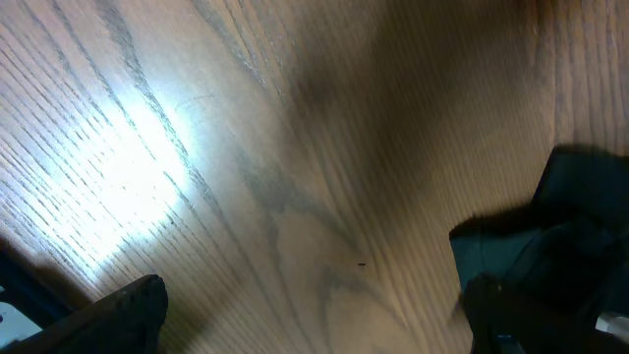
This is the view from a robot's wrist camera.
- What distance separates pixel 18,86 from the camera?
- 184 mm.
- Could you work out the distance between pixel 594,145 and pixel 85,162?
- ~393 mm
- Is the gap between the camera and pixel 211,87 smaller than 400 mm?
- Yes.
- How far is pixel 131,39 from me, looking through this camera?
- 186 mm from the camera.
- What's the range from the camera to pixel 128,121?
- About 201 mm from the camera.
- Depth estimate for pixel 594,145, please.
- Maybe 271 mm.
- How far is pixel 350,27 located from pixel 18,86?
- My estimate is 202 mm.
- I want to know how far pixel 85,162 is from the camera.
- I'd say 204 mm.
